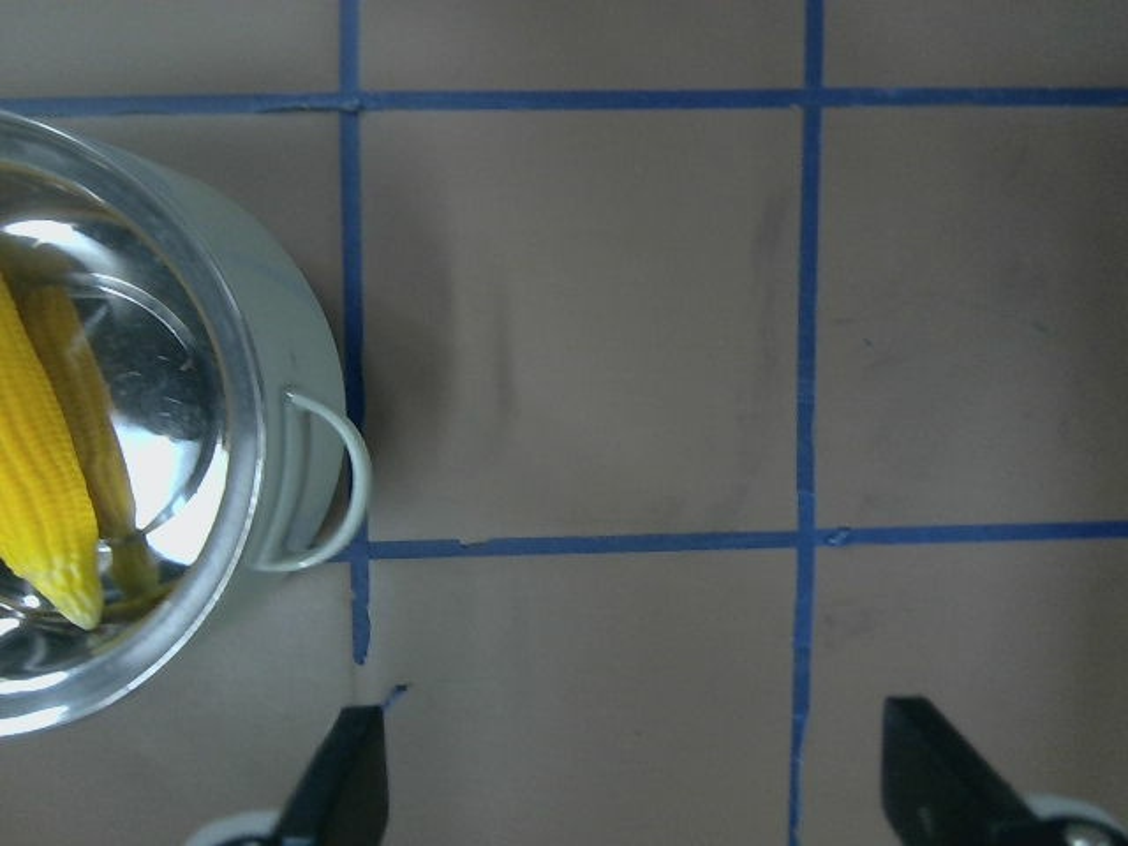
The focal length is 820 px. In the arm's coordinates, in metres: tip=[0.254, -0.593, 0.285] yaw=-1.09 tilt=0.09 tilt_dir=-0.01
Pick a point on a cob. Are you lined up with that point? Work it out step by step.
Cob: at (53, 325)
Going straight down, the gripper lands at: (572, 521)
Error right in the image ≈ -0.243 m
Error up in the image ≈ 0.105 m
Image right, in the arm's axes = (cos(yaw), sin(yaw)) = (cos(-1.09), sin(-1.09)) = (0.462, -0.887)
Image up, in the arm's axes = (-sin(yaw), cos(yaw)) = (0.887, 0.462)
Move = error right × image right + error up × image up = -0.243 × (0.462, -0.887) + 0.105 × (0.887, 0.462) = (-0.019, 0.264) m
New position = tip + move = (0.254, -0.593) + (-0.019, 0.264) = (0.235, -0.329) m
Length of the move = √((-0.019)² + 0.264²) = 0.265 m
Lined up (within 0.02 m)? 0.265 ≥ 0.02, so no
